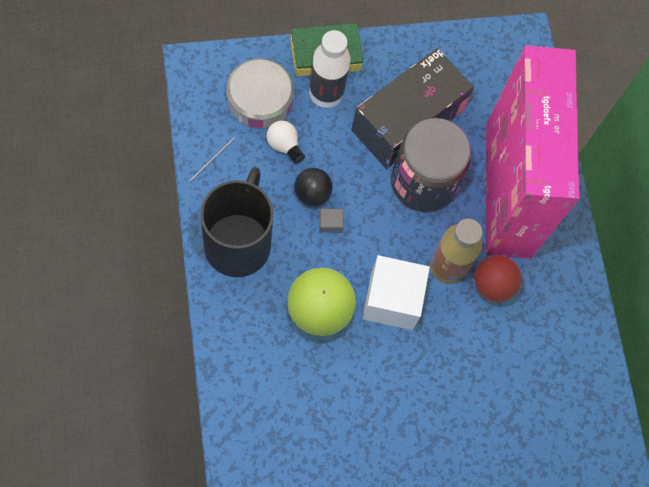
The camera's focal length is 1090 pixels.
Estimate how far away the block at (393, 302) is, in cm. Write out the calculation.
Actual size: about 8.0 cm
Opposite edges: (389, 325), (403, 261)
Apparent size = sqrt((403 - 389)^2 + (325 - 261)^2) = 66 px
Depth = focal length * actual size / apparent size = 1090 * 8.0 / 66 = 132.1 cm
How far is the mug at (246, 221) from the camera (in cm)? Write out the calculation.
Actual size: about 8.7 cm
Opposite edges: (202, 227), (272, 219)
Apparent size = sqrt((272 - 202)^2 + (227 - 219)^2) = 70 px
Depth = focal length * actual size / apparent size = 1090 * 8.7 / 70 = 135.5 cm
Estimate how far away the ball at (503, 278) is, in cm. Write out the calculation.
Actual size: about 5.4 cm
Opposite edges: (474, 278), (521, 278)
Apparent size = 521 - 474 = 47 px
Depth = focal length * actual size / apparent size = 1090 * 5.4 / 47 = 125.2 cm
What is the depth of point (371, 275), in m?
1.328
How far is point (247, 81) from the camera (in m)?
1.368
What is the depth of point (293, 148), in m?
1.351
